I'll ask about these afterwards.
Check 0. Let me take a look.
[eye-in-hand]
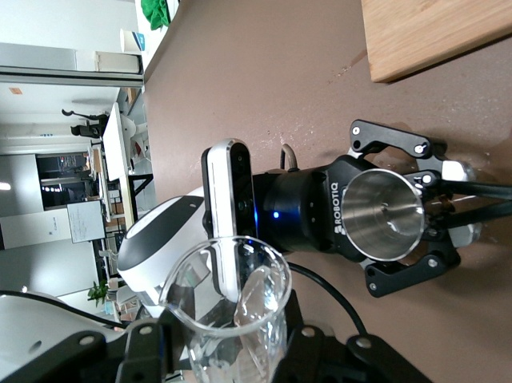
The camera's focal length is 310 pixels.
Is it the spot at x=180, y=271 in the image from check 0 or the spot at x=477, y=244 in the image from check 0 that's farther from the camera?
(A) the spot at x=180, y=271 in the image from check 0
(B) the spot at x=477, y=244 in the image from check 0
(B)
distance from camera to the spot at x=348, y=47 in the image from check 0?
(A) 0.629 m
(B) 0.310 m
(B)
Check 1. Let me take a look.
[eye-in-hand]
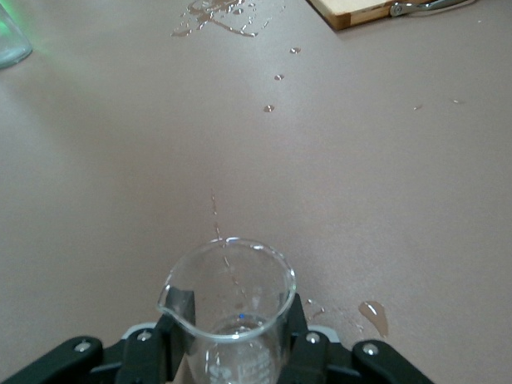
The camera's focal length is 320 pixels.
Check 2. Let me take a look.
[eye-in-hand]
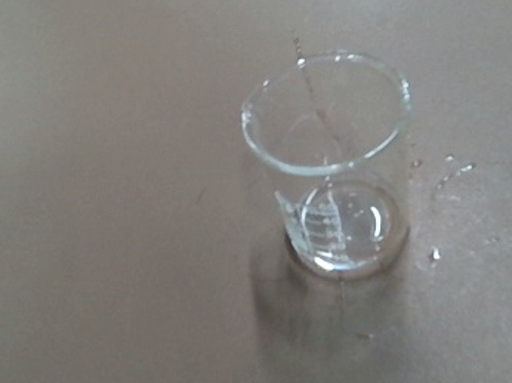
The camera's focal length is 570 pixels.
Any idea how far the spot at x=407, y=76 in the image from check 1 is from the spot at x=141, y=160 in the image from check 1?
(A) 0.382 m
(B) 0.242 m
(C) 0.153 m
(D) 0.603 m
(B)
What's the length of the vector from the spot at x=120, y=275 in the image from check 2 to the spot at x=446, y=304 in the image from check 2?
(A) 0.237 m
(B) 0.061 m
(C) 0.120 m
(C)
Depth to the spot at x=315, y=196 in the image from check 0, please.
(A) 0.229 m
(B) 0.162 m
(A)
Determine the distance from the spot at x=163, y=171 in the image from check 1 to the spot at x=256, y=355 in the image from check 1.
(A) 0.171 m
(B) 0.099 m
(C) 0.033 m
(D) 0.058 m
(A)
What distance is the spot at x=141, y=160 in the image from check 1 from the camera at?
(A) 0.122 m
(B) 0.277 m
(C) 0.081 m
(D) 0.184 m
(B)
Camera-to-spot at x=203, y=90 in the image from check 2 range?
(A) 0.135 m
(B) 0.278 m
(B)
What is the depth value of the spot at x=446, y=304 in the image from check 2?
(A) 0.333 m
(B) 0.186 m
(B)
